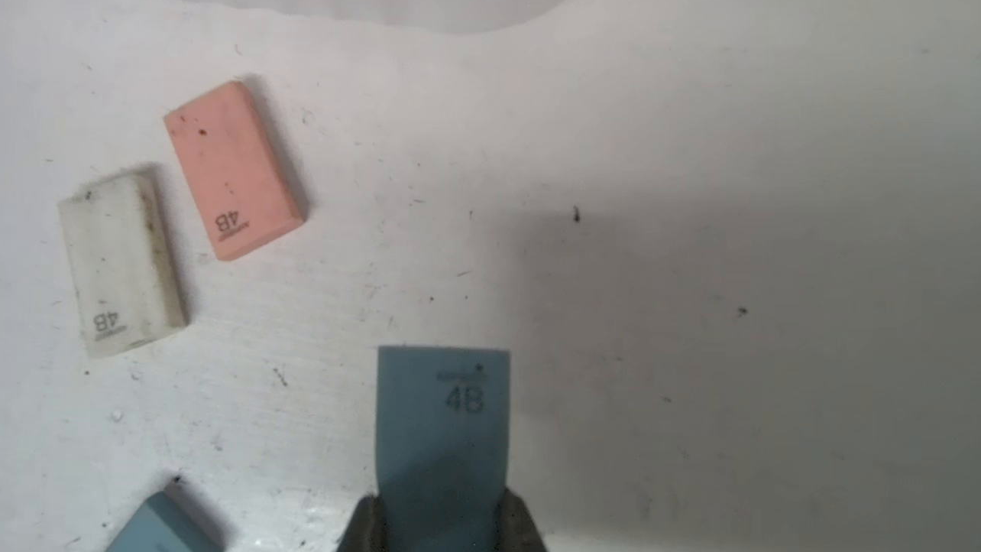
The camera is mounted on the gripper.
| object width the dirty white eraser at column 124, row 280 | 3 cm. |
| object length the dirty white eraser at column 124, row 280 | 5 cm. |
